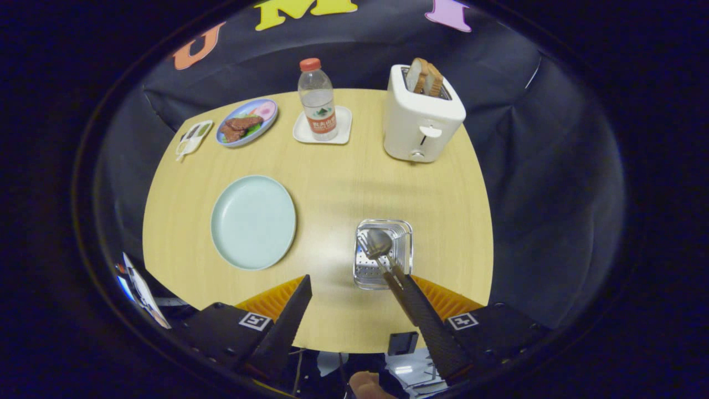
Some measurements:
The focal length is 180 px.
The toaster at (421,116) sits 238 mm from the camera.
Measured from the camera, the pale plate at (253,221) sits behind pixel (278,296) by 230 mm.
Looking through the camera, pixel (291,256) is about 310 mm away.
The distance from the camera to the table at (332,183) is 366 mm.
